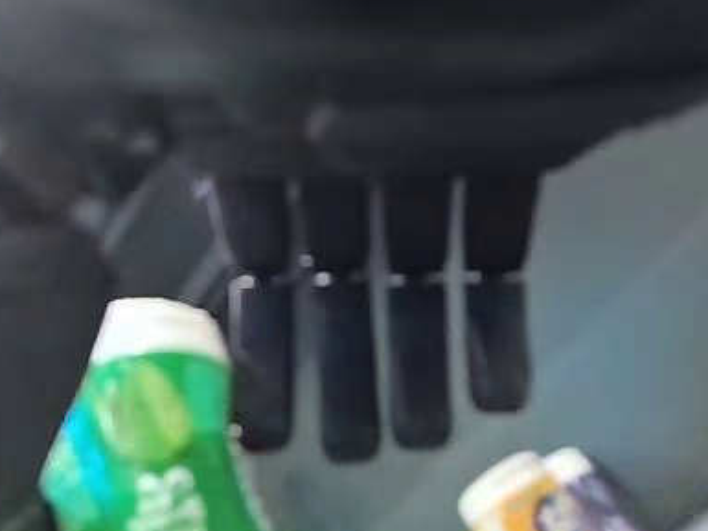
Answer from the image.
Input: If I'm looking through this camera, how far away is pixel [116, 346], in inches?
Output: Looks like 4 in.
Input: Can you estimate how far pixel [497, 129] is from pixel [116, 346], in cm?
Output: Estimated: 8 cm.
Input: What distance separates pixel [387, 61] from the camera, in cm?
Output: About 5 cm.
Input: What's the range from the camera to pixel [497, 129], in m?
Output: Estimated at 0.06 m.
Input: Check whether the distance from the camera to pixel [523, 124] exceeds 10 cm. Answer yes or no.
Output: No.
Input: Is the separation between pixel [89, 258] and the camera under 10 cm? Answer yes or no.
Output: Yes.
